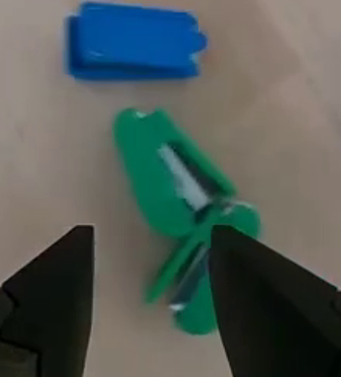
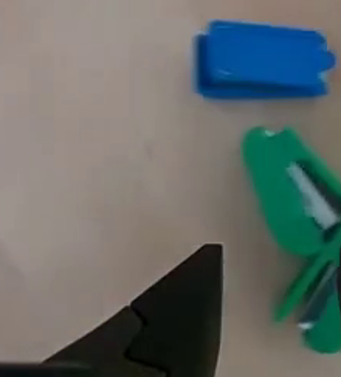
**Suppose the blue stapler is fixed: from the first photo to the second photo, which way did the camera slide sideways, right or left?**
Left.

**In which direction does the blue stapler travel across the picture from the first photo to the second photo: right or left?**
Right.

